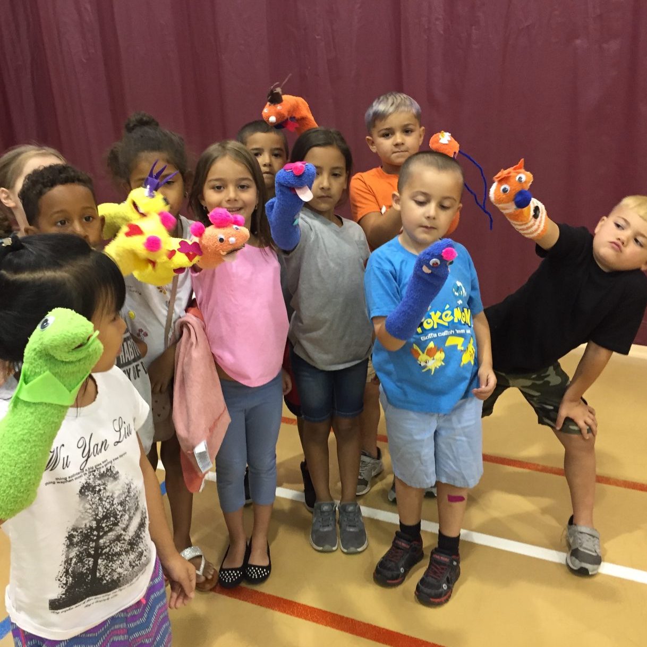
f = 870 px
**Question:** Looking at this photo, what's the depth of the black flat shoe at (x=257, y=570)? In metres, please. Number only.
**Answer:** 2.18

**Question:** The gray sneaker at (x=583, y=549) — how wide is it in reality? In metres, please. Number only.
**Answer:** 0.08

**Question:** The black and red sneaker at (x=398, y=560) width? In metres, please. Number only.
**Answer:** 0.07

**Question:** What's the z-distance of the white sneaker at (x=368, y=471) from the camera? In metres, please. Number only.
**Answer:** 2.53

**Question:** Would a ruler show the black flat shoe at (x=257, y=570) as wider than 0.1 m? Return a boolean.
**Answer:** false

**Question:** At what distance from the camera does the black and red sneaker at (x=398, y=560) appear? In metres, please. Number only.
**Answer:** 2.15

